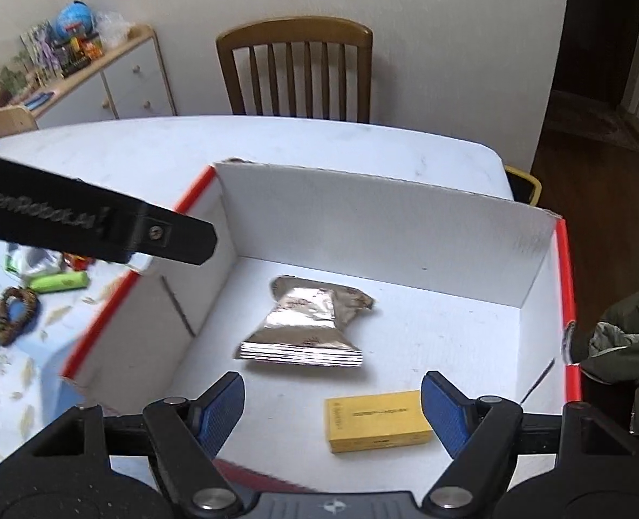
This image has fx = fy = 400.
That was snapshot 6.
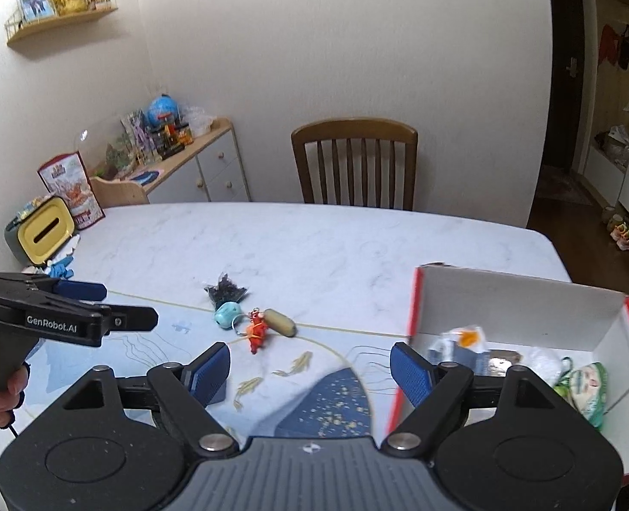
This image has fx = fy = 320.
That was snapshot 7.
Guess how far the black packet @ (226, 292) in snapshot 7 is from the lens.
Relative to the camera, the black packet @ (226, 292) in snapshot 7 sits at a depth of 0.452m.
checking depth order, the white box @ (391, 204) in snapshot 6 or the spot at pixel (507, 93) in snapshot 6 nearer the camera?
Measured from the camera, the closer of the white box @ (391, 204) in snapshot 6 and the spot at pixel (507, 93) in snapshot 6 is the white box @ (391, 204) in snapshot 6.
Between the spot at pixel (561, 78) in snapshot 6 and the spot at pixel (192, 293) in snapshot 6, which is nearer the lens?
Looking at the spot at pixel (192, 293) in snapshot 6 and the spot at pixel (561, 78) in snapshot 6, the camera sits closer to the spot at pixel (192, 293) in snapshot 6.
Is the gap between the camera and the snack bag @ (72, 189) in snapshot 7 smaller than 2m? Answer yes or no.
Yes.
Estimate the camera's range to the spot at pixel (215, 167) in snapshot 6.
Looking through the camera, the spot at pixel (215, 167) in snapshot 6 is about 0.318m away.
